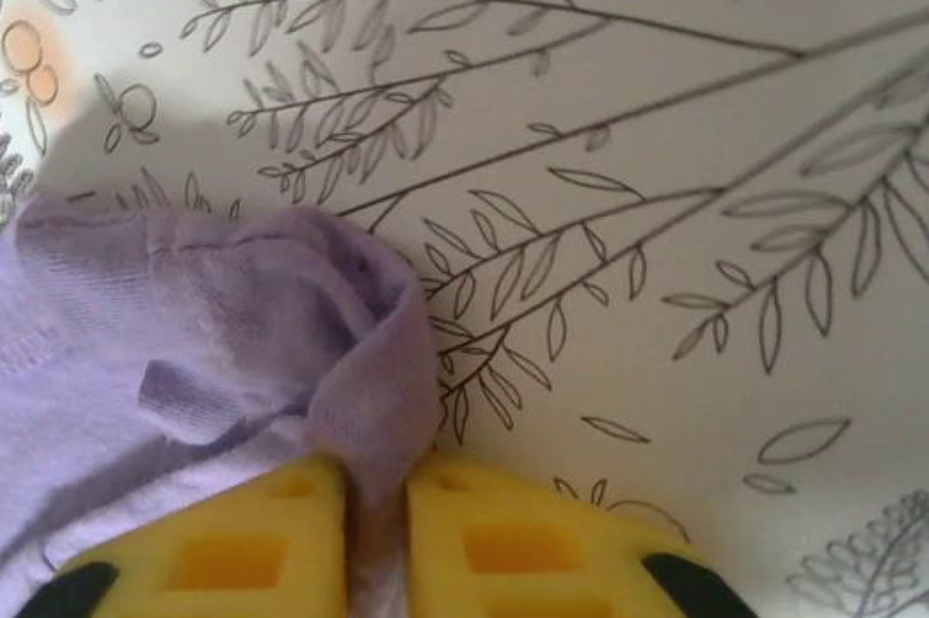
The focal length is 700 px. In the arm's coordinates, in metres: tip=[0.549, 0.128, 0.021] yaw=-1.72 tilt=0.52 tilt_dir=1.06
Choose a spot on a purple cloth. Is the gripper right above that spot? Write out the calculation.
Purple cloth: at (119, 366)
Spot straight below the gripper: (376, 480)
Offset right in the picture ≈ -0.042 m
Offset up in the picture ≈ 0.010 m
Picture right, in the arm's axes = (cos(yaw), sin(yaw)) = (cos(-1.72), sin(-1.72)) = (-0.149, -0.989)
Picture up, in the arm's axes = (-sin(yaw), cos(yaw)) = (0.989, -0.149)
Move = offset right * picture right + offset up * picture up = -0.042 * (-0.149, -0.989) + 0.010 * (0.989, -0.149) = (0.016, 0.040) m
Target = tip + move = (0.549, 0.128) + (0.016, 0.040) = (0.565, 0.168) m
Distance to move = sqrt(0.016^2 + 0.040^2) = 0.043 m
Lined up (within 0.02 m)? 0.043 >= 0.02, so no
